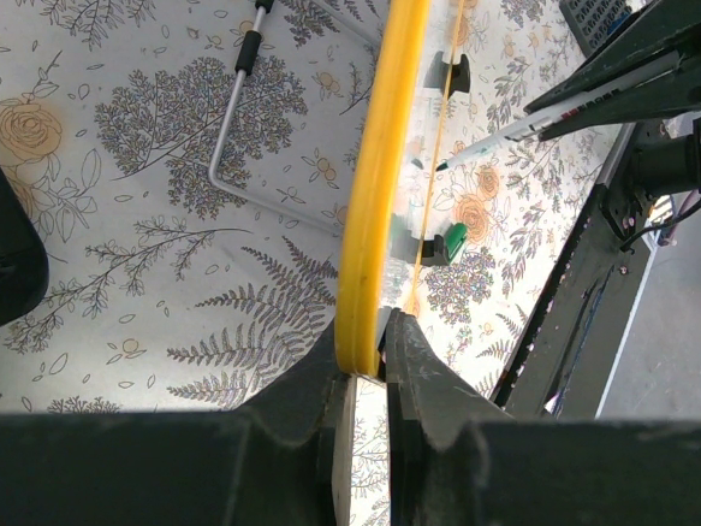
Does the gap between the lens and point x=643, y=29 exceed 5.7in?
yes
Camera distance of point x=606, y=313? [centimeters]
The depth is 53.0cm.
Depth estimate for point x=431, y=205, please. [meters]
Roughly 0.402m from the viewpoint.
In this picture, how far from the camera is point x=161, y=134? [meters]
Around 0.291m.
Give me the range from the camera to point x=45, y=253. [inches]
Close to 9.7in.
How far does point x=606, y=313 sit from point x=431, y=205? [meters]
Somewhere around 0.264m.
